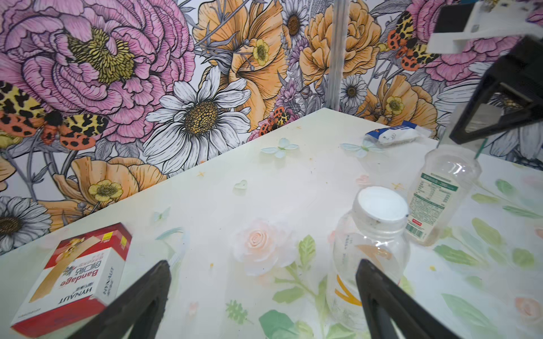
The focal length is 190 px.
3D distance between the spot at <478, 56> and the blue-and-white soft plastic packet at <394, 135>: 25.2 centimeters
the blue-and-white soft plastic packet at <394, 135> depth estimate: 52.4 centimeters
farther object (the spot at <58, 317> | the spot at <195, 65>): the spot at <195, 65>
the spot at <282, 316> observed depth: 26.1 centimeters
